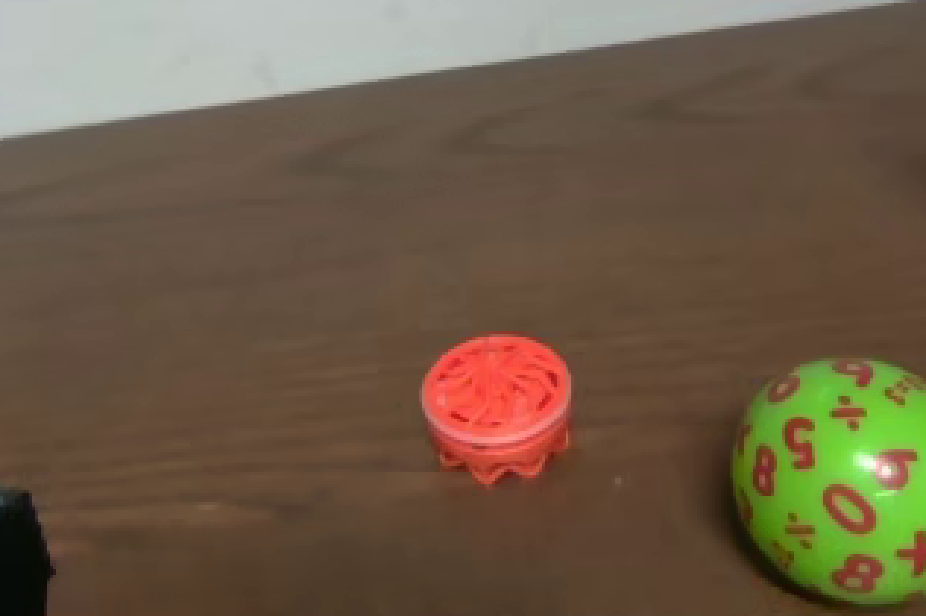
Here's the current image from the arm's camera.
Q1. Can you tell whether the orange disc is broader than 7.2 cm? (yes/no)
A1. no

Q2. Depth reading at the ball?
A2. around 23.4 cm

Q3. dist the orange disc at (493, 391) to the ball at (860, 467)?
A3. around 12.4 cm

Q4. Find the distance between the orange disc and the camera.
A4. around 32.1 cm

